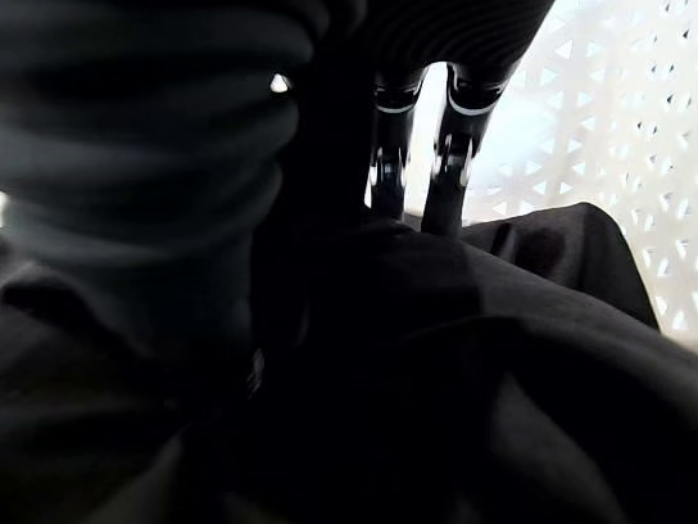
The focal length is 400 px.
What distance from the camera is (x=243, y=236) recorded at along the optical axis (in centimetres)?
7.1

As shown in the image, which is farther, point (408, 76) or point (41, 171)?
point (408, 76)

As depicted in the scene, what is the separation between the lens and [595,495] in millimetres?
70

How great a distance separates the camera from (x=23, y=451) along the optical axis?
0.07 m

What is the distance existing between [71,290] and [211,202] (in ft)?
0.15

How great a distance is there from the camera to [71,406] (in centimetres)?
7.5

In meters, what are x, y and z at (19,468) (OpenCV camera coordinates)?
(-0.055, 0.034, 0.065)

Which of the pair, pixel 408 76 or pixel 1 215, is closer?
pixel 1 215

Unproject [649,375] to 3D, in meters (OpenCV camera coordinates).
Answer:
(0.058, 0.022, 0.077)

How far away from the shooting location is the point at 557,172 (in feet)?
0.76

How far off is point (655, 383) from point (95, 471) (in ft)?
0.34

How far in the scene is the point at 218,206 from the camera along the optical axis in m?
0.06

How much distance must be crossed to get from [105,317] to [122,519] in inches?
1.34

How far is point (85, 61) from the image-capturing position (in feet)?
0.15

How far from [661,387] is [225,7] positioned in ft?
0.31

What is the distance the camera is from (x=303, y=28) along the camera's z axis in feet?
0.18

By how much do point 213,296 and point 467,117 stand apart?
81 mm

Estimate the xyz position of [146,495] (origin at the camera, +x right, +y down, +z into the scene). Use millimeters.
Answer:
(-34, 39, 66)

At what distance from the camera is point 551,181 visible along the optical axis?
233 mm

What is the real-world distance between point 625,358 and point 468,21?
7.1 cm
